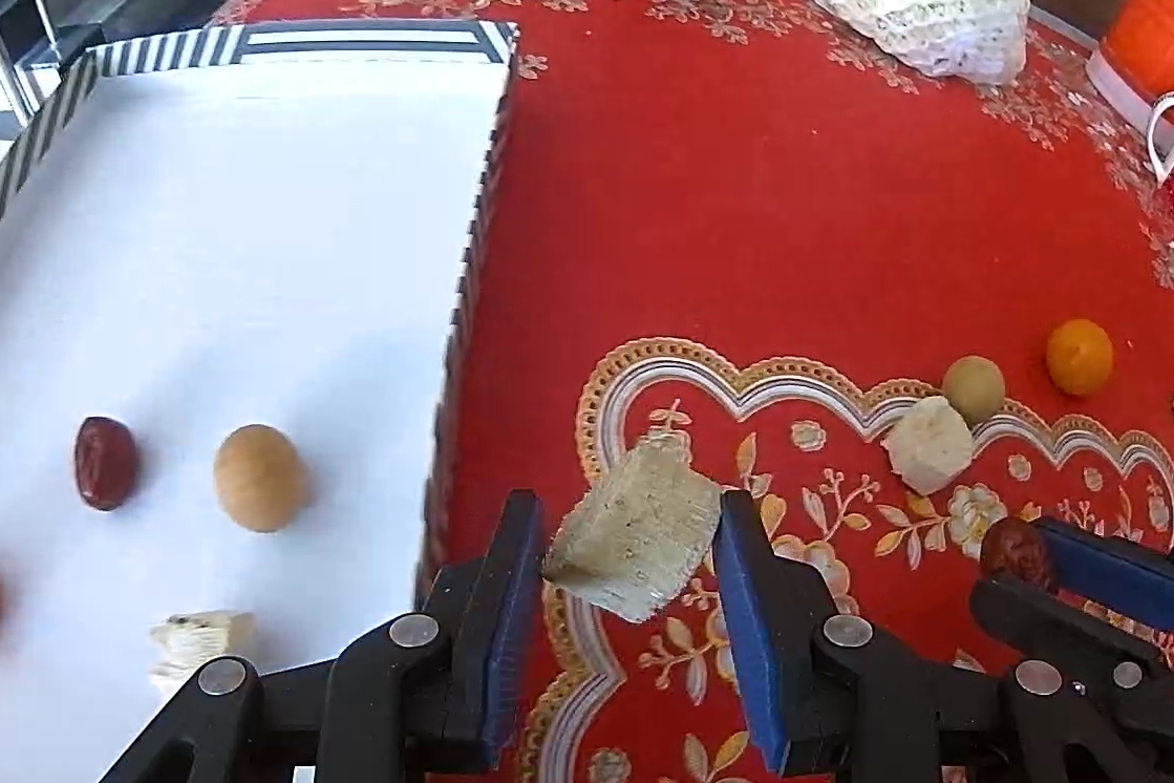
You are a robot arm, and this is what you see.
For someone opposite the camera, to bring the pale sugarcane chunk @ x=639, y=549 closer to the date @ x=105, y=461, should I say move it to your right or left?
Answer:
right
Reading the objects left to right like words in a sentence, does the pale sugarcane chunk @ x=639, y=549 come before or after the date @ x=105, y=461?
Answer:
after
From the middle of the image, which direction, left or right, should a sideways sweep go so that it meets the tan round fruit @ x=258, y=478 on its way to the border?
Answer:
left
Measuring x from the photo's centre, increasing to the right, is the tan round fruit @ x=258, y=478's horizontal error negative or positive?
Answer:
negative
